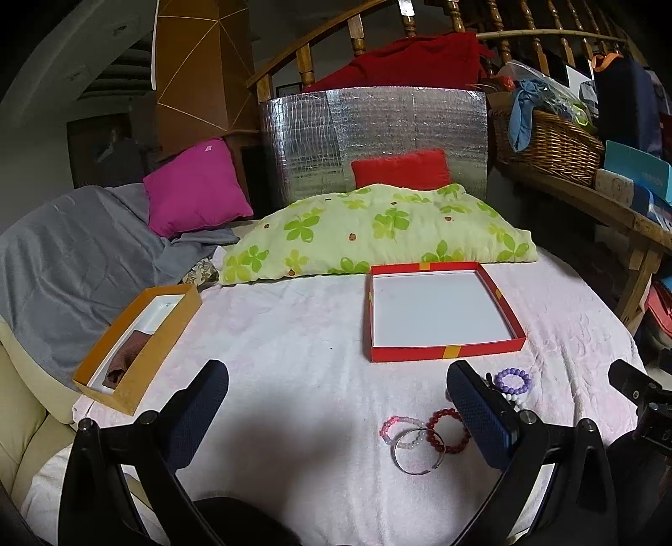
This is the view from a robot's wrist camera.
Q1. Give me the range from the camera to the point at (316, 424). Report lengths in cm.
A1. Its depth is about 30.9 cm.

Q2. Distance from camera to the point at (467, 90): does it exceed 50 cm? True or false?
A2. True.

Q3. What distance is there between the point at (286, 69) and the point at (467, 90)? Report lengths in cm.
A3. Approximately 370.4 cm.

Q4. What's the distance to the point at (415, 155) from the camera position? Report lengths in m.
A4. 0.965 m or so.

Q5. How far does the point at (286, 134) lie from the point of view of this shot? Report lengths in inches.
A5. The depth is 39.5 in.

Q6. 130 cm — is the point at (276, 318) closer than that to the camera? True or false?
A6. True.

